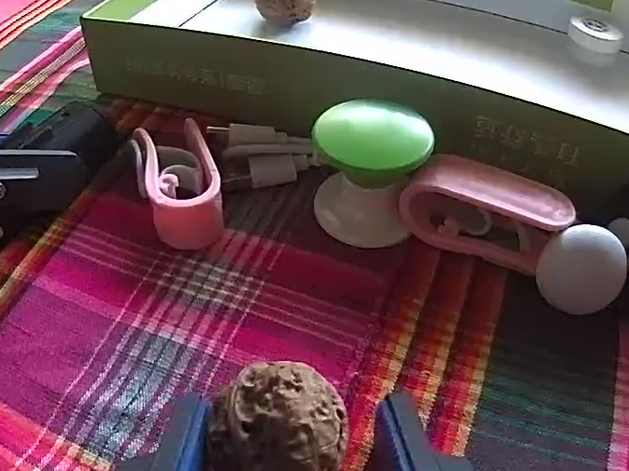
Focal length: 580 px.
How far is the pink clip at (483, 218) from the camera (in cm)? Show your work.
Real span ≈ 2.5 cm
Endpoints: (473, 255), (499, 169)
Span in the image = sqrt((499 - 473)^2 + (255 - 169)^2) = 90 px
Depth = focal length * real span / span in the image = 580 * 2.5 / 90 = 16.1 cm
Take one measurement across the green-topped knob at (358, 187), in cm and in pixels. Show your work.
Real span ≈ 4.2 cm
Endpoints: (343, 241), (383, 101)
Span in the image = sqrt((383 - 343)^2 + (241 - 101)^2) = 146 px
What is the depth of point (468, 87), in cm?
15.5
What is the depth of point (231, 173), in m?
0.182
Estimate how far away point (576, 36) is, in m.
0.227
